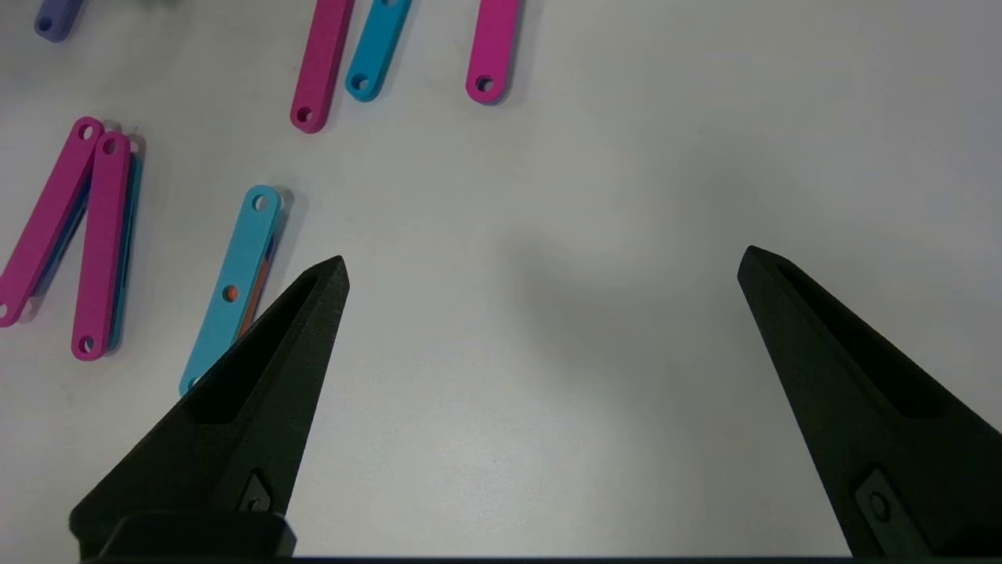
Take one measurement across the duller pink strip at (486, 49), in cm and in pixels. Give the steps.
Real size ≈ 2.1 cm
Edges: (472, 47), (512, 54)
Size in the image = √((512 - 472)² + (54 - 47)²) = 41 px
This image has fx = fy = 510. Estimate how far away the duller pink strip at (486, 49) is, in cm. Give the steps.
Depth = focal length · real size / size in the image = 510 · 2.1 / 41 = 26.1 cm
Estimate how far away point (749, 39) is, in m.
0.25
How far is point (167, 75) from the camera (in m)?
0.30
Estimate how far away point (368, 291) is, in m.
0.27
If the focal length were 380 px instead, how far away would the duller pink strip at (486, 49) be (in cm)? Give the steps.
Depth = focal length · real size / size in the image = 380 · 2.1 / 41 = 19.5 cm
